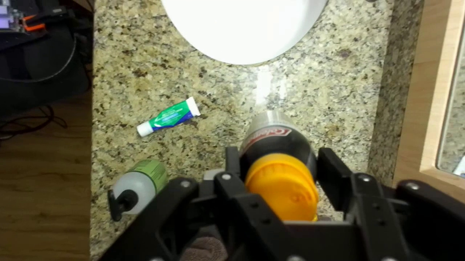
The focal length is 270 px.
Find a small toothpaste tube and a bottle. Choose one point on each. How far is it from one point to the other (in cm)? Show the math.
Small toothpaste tube: pixel (183, 111), depth ≈ 49.7 cm
Bottle: pixel (278, 158), depth ≈ 13.6 cm
Difference in the image plane ≈ 12.7 cm
Depth difference = 49.7 - 13.6 = 36.1 cm
Total distance = √(difference in the image plane² + depth difference²) = √(12.7² + 36.1²) = 38.3 cm
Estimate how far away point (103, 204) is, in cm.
53.2
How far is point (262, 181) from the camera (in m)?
0.125
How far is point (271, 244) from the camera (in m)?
0.075
